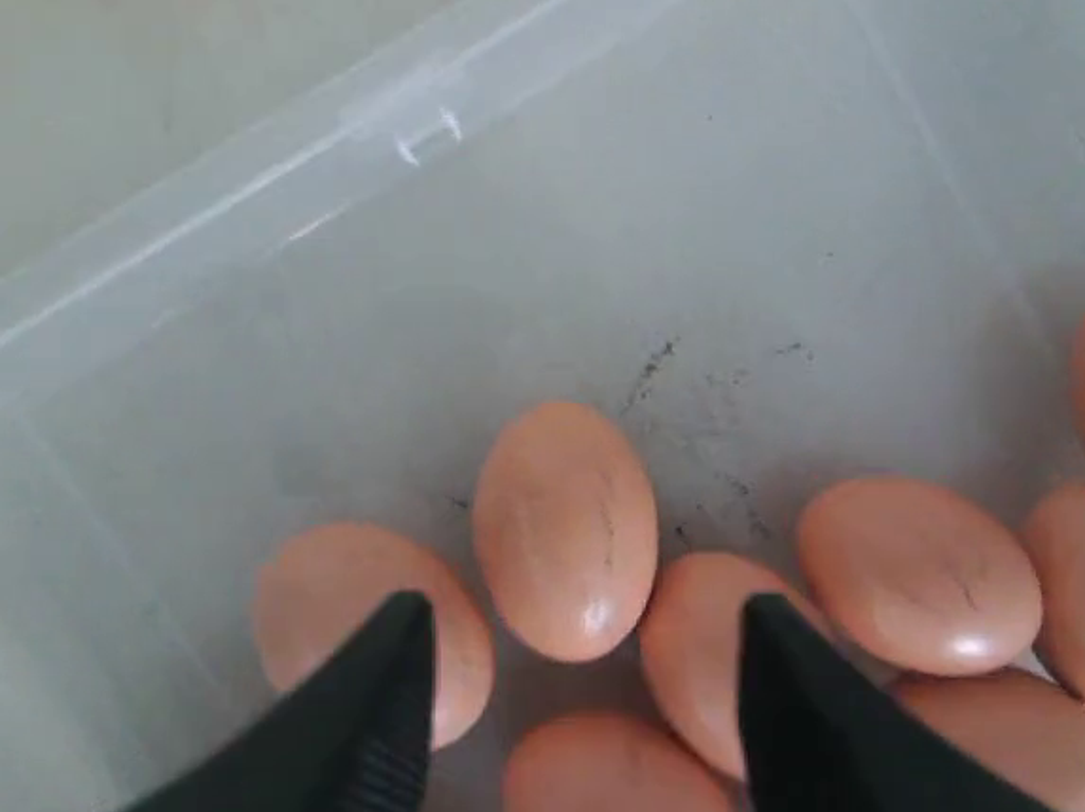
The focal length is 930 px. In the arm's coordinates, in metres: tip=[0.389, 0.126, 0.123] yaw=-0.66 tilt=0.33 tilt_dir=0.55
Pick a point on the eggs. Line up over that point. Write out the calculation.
Eggs: pixel (567, 532)
Going straight down, the gripper lands at: (551, 543)
Gap right in the picture ≈ 0.003 m
Gap up in the picture ≈ 0.002 m
Picture right, in the arm's axes = (cos(yaw), sin(yaw)) = (cos(-0.66), sin(-0.66)) = (0.790, -0.613)
Picture up, in the arm's axes = (-sin(yaw), cos(yaw)) = (0.613, 0.790)
Move = gap right × picture right + gap up × picture up = 0.003 × (0.790, -0.613) + 0.002 × (0.613, 0.790) = (0.004, 0.000) m
New position = tip + move = (0.389, 0.126) + (0.004, 0.000) = (0.393, 0.126) m
Distance to move = √(0.004² + 0.000²) = 0.004 m
Lined up before the move (within 0.02 m)? 0.004 < 0.02, so yes
